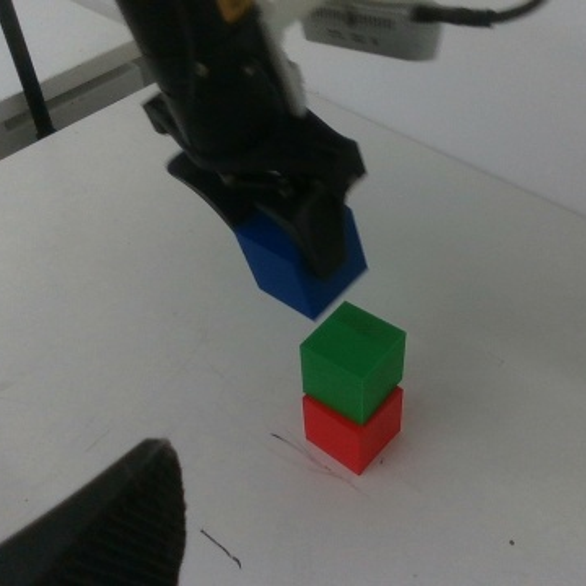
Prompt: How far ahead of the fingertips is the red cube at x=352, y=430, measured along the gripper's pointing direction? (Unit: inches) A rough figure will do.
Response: 13 inches

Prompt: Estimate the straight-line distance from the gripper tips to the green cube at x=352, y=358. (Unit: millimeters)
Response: 330 millimeters

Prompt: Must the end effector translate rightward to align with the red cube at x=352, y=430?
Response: no

